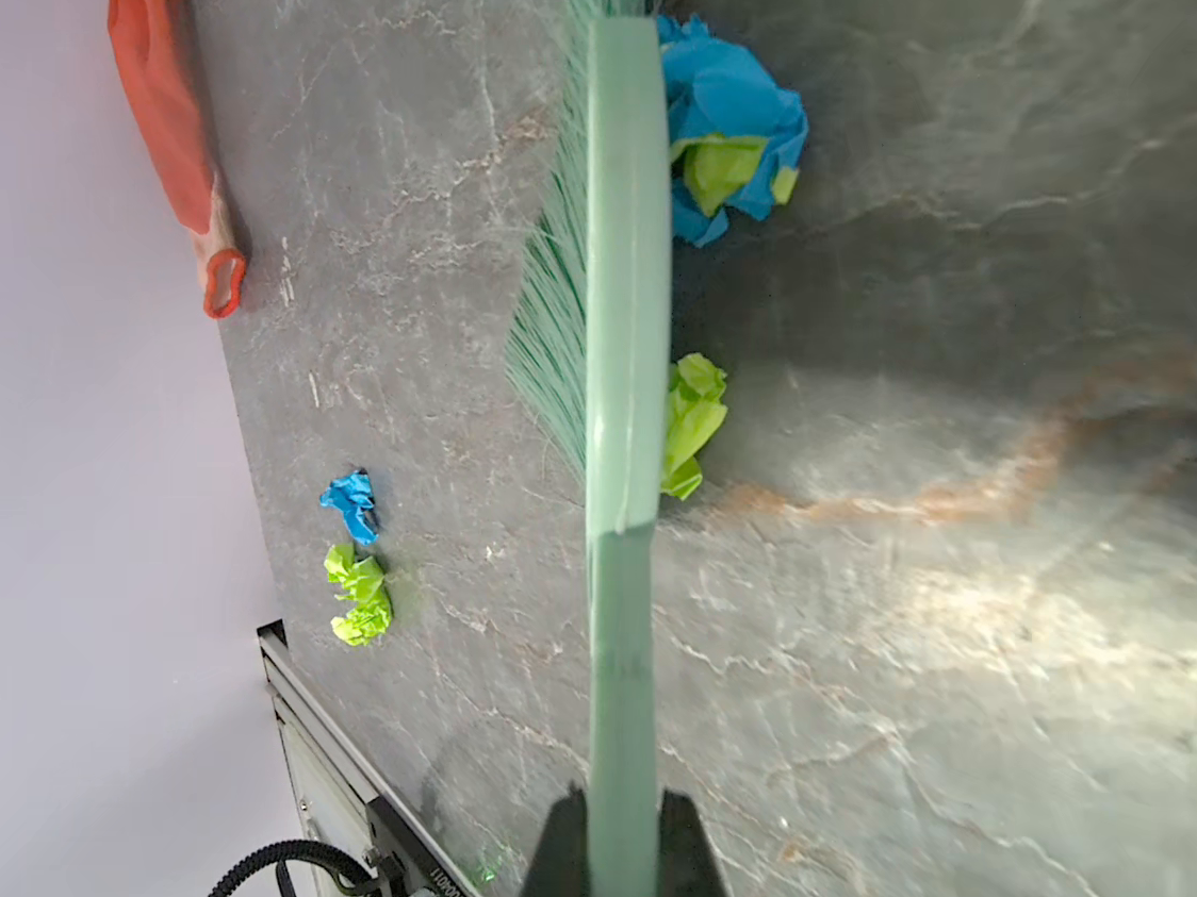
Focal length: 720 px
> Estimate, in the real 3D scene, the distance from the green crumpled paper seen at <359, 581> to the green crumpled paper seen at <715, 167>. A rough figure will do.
29 centimeters.
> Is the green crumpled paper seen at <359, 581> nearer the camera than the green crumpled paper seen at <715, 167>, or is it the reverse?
The green crumpled paper seen at <715, 167>.
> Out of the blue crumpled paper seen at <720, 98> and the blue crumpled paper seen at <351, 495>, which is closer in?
The blue crumpled paper seen at <720, 98>.
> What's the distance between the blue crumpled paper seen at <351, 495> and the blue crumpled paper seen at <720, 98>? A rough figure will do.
28 centimeters.
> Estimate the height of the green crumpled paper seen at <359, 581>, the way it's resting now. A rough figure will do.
2 centimeters.
